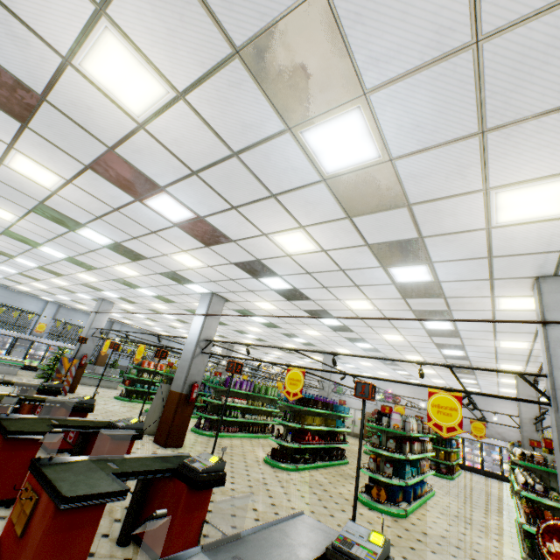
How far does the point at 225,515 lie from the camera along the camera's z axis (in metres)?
5.05

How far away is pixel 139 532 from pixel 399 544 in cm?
489

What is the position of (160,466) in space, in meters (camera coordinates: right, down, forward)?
(-1.62, 2.53, 3.79)

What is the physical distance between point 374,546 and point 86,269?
1216 cm

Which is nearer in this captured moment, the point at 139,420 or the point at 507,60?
the point at 507,60

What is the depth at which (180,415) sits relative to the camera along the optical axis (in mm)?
8844

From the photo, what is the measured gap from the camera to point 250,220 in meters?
5.20

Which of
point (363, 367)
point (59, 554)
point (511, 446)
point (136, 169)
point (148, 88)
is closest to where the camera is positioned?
point (59, 554)

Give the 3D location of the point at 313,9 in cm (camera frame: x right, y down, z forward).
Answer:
(26, -213, 220)

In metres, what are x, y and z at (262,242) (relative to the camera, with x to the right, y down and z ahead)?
(-0.38, -0.78, 5.89)

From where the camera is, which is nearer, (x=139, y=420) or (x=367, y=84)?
(x=367, y=84)

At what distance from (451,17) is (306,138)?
1581mm

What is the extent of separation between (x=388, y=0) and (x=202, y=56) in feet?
5.47

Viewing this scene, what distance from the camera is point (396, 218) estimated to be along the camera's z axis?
4.29 metres

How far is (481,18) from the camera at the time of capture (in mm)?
2049

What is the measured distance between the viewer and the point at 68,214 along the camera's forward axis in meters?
6.59

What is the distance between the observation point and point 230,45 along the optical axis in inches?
101

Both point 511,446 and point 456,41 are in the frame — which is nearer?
point 456,41

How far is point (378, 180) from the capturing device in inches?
145

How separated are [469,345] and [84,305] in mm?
23035

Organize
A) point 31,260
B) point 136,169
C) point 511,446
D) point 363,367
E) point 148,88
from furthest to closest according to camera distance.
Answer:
point 363,367
point 511,446
point 31,260
point 136,169
point 148,88

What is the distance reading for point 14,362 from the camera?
53.0 ft

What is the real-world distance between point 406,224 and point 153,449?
8.80 meters
